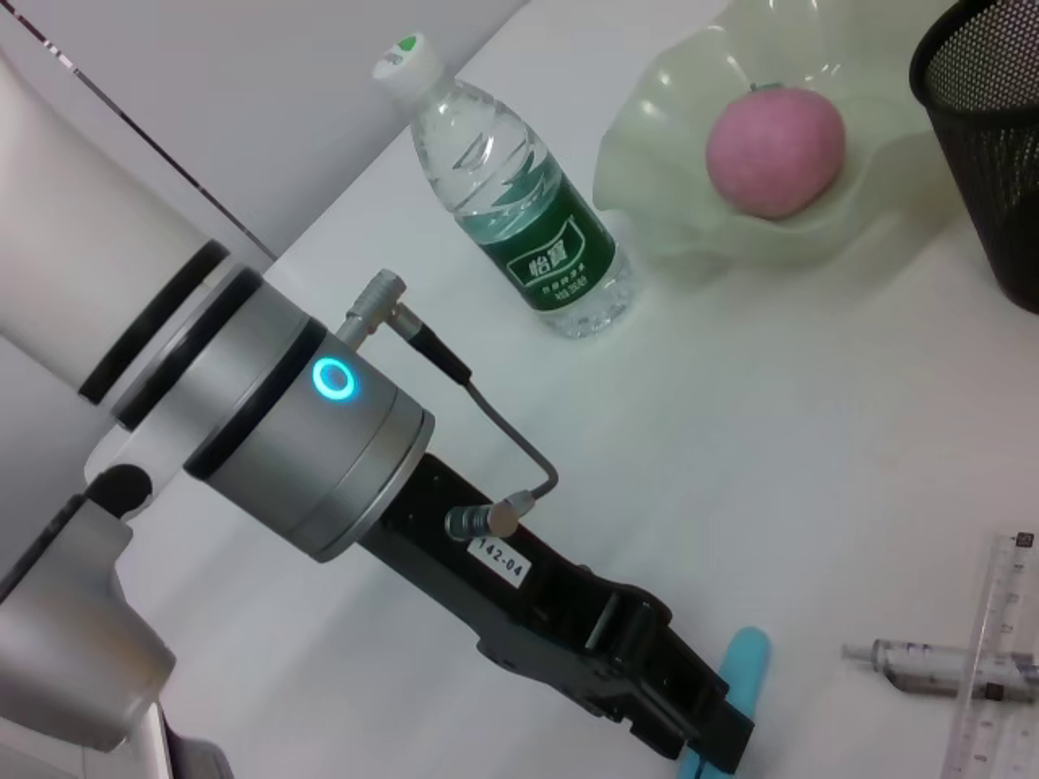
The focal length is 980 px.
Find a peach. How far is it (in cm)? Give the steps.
Pixel: (775, 150)
Opposite edges: (705, 154), (844, 154)
Span in the image = 844 − 705 = 139 px
Physical span ≈ 6.7 cm
Distance = focal length × physical span / span in the image = 980 × 6.7 / 139 = 47.2 cm
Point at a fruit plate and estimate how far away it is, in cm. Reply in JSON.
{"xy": [666, 205], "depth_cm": 52.4}
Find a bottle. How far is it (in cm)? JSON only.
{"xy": [512, 205], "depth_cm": 48.6}
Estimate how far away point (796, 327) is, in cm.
46.0
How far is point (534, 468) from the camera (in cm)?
50.4
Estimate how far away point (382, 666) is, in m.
0.479
